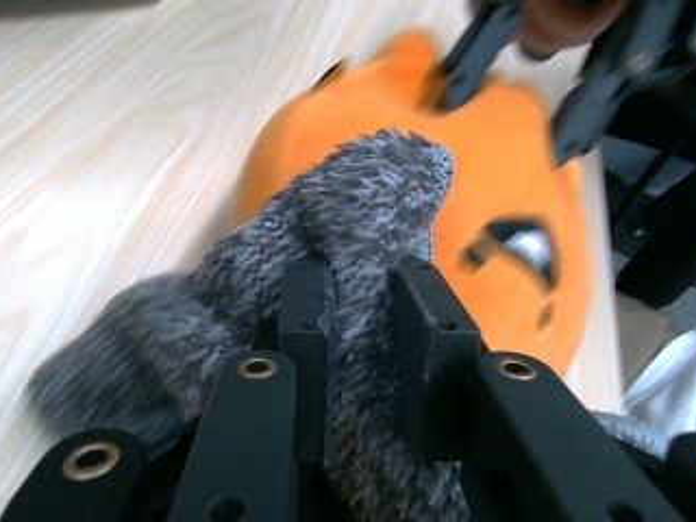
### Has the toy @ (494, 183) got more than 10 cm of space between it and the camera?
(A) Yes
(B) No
(A) Yes

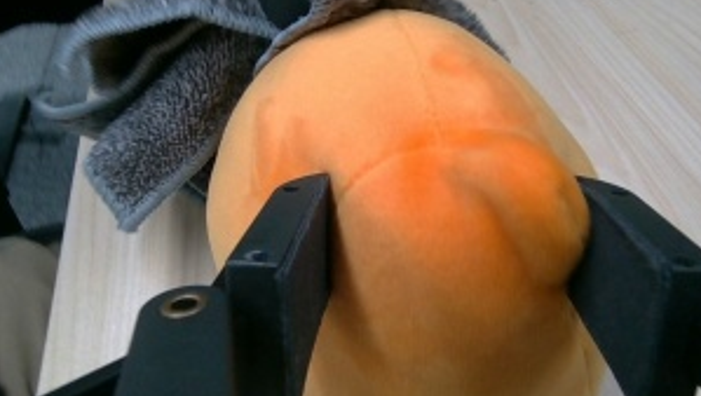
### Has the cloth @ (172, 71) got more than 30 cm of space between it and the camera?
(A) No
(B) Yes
(A) No

